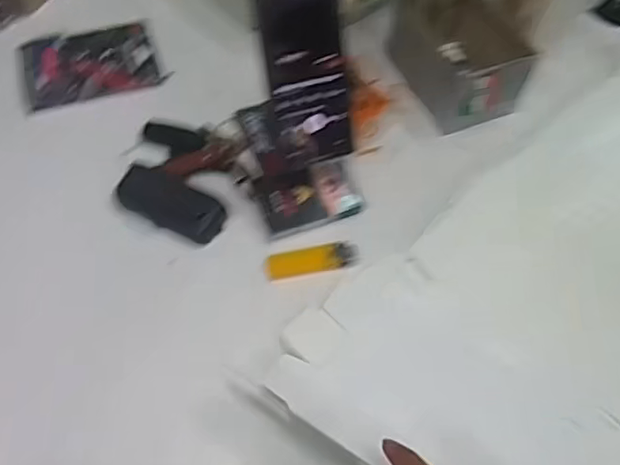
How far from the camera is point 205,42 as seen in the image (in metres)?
0.678

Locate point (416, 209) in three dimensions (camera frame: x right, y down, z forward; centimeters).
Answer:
(10.4, -2.3, 55.7)

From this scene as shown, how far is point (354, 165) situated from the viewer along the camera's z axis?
0.590 metres

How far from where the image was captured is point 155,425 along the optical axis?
437 mm

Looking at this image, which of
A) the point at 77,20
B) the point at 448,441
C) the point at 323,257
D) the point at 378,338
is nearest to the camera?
the point at 448,441

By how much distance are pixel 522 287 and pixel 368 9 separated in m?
0.401

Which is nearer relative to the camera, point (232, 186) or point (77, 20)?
point (232, 186)

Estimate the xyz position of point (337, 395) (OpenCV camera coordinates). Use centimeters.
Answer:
(2.2, 12.9, 44.9)

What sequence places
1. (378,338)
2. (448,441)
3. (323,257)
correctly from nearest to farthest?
(448,441) < (378,338) < (323,257)

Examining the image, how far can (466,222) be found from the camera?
54.4cm

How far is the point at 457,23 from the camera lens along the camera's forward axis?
67.2 cm

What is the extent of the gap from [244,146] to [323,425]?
298 mm

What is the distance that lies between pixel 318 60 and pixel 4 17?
0.441m

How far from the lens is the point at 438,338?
471 millimetres

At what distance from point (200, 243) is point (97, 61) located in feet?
0.914

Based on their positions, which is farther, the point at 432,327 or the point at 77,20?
the point at 77,20

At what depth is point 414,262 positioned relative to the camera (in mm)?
519

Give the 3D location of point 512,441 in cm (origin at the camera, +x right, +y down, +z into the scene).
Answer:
(15.3, 15.8, 43.2)

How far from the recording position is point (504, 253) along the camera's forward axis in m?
0.523

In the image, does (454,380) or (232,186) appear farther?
(232,186)

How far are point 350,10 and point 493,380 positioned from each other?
474mm

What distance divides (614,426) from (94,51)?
645mm

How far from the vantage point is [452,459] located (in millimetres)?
425
